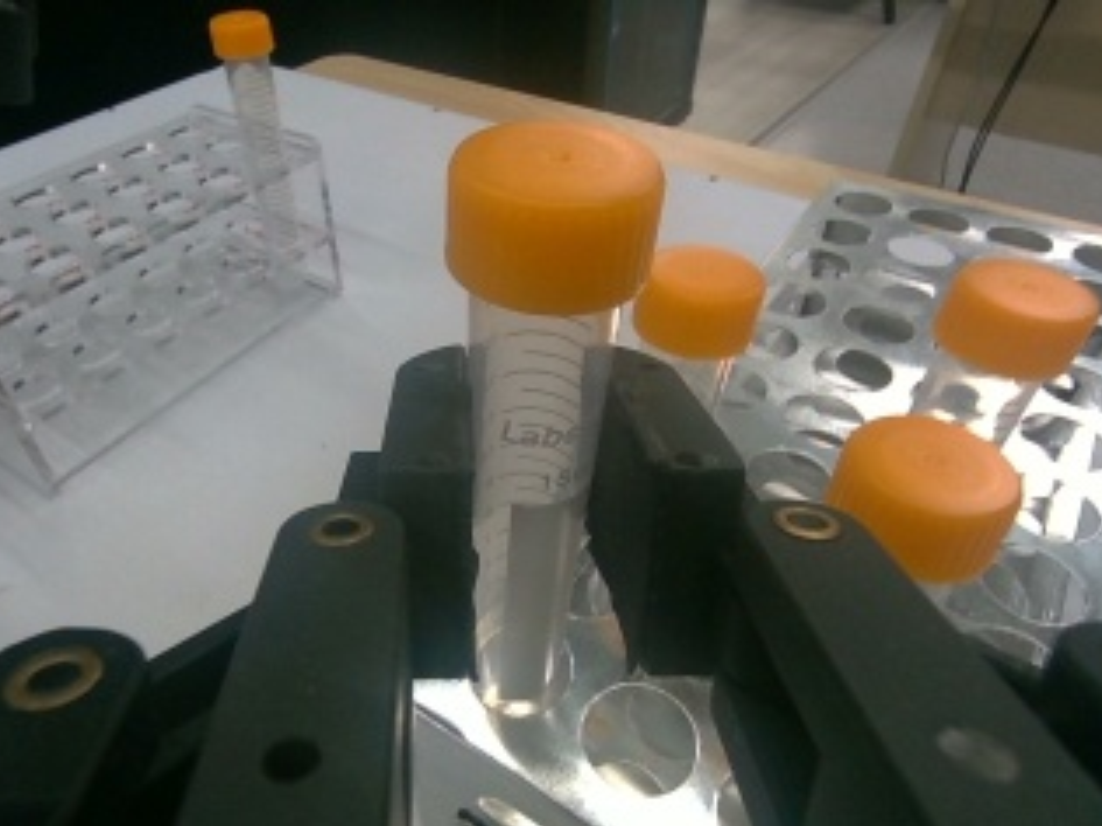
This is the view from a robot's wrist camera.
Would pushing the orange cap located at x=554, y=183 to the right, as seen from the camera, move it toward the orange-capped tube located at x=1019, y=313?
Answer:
yes
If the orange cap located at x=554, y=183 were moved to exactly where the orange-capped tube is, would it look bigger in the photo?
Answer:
no
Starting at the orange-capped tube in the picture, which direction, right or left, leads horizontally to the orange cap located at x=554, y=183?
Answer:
left
